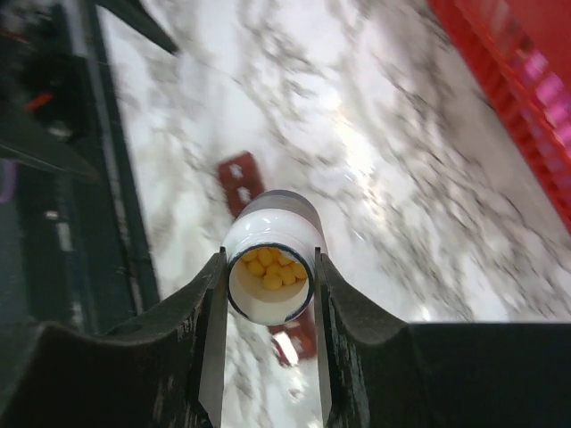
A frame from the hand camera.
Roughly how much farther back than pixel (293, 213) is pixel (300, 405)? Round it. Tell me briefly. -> Looks like 0.16 m.
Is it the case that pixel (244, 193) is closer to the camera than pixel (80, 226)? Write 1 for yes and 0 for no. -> 1
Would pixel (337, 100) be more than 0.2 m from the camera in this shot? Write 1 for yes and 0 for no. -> 1
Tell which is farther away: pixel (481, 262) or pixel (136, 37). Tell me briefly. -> Pixel (136, 37) is more distant.
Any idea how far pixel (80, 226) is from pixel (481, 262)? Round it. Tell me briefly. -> About 0.41 m.
